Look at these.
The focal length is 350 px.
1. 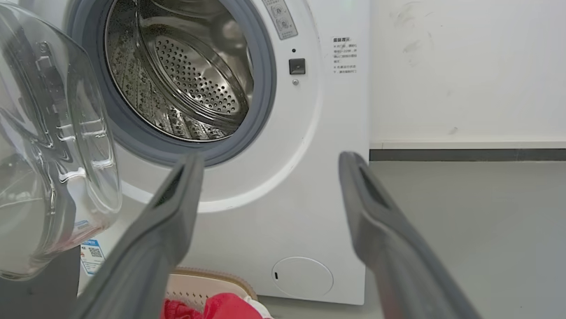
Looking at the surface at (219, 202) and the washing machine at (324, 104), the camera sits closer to the washing machine at (324, 104).
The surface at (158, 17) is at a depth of 848 mm.
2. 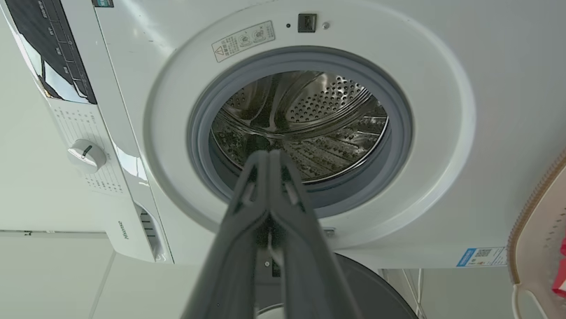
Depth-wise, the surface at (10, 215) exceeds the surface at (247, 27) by 1073 mm.
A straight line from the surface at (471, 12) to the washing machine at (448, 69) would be 79 mm long.
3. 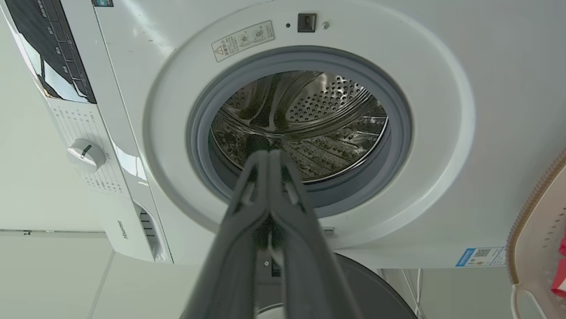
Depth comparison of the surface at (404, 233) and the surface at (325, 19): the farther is the surface at (404, 233).
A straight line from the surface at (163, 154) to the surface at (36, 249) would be 1300 mm long.
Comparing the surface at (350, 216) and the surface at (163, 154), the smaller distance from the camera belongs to the surface at (163, 154).
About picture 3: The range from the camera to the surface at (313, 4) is 390 mm.
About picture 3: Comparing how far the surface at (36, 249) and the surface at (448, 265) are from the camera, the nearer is the surface at (448, 265).
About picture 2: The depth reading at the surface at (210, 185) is 592 mm.
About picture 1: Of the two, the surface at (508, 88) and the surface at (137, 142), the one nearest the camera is the surface at (137, 142).
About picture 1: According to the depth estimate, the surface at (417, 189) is 1036 mm from the camera.
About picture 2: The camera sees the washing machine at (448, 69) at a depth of 449 mm.
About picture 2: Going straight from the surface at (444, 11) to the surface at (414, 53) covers 61 mm.
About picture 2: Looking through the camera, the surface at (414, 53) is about 434 mm away.
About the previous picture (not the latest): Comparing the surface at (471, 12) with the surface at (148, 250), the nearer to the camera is the surface at (471, 12).
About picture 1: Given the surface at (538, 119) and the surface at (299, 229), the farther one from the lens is the surface at (538, 119).
